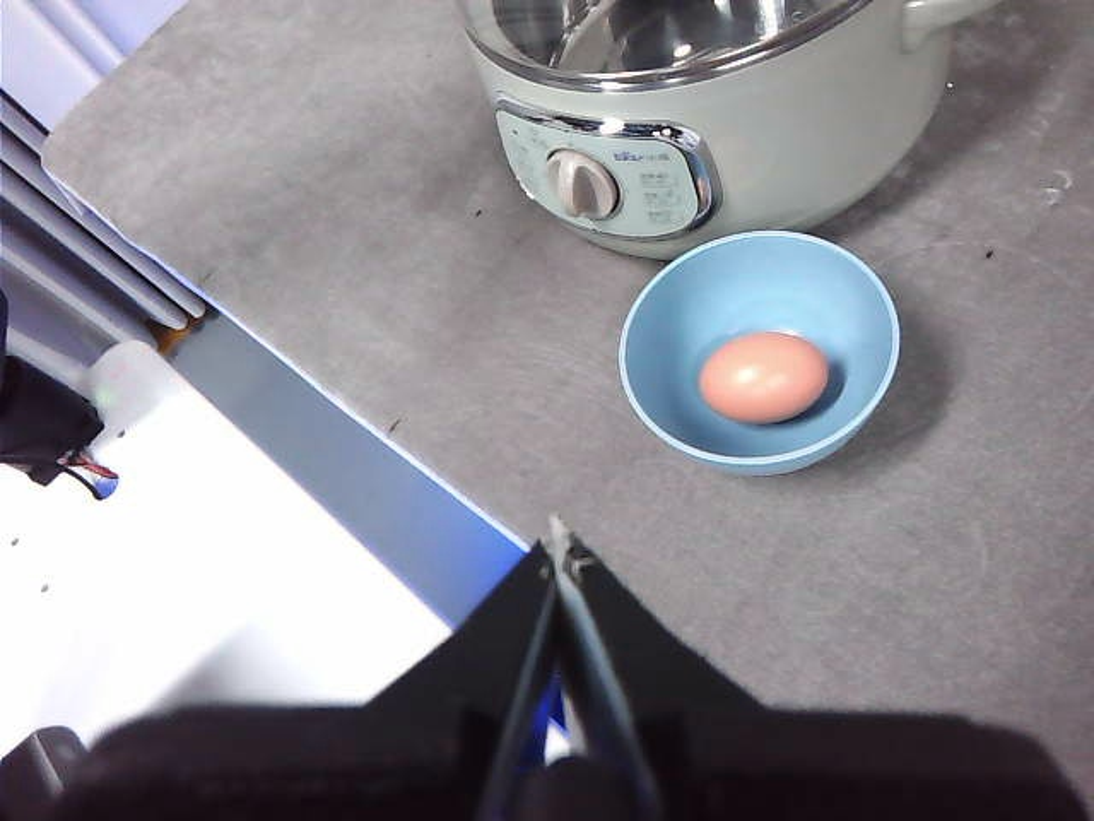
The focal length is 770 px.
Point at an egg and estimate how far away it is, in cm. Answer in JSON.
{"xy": [764, 377], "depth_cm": 35.5}
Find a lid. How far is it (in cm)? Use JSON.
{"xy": [571, 43], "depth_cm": 43.8}
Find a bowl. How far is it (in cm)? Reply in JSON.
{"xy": [761, 281], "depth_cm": 38.2}
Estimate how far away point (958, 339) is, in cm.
37.3
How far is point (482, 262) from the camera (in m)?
0.49
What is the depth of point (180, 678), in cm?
41.4
